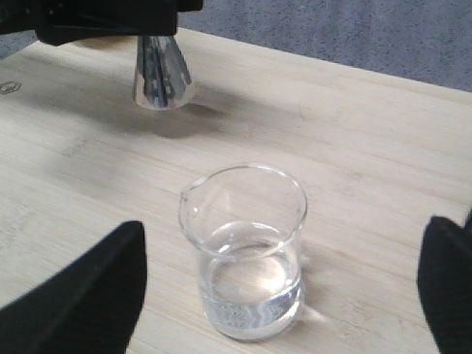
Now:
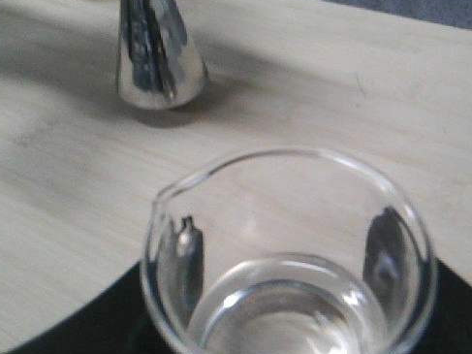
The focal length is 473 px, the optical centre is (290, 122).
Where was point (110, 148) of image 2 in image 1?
[130, 157]
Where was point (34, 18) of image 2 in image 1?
[62, 65]
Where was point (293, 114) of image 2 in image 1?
[254, 133]
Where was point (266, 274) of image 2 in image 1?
[233, 223]
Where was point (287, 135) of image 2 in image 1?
[249, 146]
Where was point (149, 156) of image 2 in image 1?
[157, 161]
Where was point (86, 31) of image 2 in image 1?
[103, 75]
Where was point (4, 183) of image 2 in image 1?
[60, 180]
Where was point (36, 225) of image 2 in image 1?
[86, 205]
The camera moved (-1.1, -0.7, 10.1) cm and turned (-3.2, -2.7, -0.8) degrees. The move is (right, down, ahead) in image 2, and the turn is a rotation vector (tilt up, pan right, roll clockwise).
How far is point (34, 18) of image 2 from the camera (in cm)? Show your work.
Same point in image 1: (62, 65)
Lens distortion: small
Corrected for the turn = (62, 65) rotated by (3.2, 2.7, 0.8) degrees = (88, 36)
Disparity in x = 88 − 34 = 54 px
Pixels from centre = 88 − 290 = -202 px
Depth = (focal length × move right − pixels from centre × move ahead) ÷ disparity = (473 × (-1.1) − (-202) × 10.1) ÷ 54 = (-520.3 − (-2040.2)) ÷ 54 = 1519.9 ÷ 54 = 28.1 cm
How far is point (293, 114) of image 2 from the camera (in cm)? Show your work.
Same point in image 1: (254, 133)
Lens distortion: small
Corrected for the turn = (254, 133) rotated by (3.2, 2.7, 0.8) degrees = (276, 106)
Disparity in x = 276 − 293 = -17 px
Pixels from centre = 276 − 290 = -14 px
Depth = (focal length × move right − pixels from centre × move ahead) ÷ disparity = (473 × (-1.1) − (-14) × 10.1) ÷ (-17) = (-520.3 − (-141.4)) ÷ (-17) = -378.9 ÷ (-17) = 22.3 cm
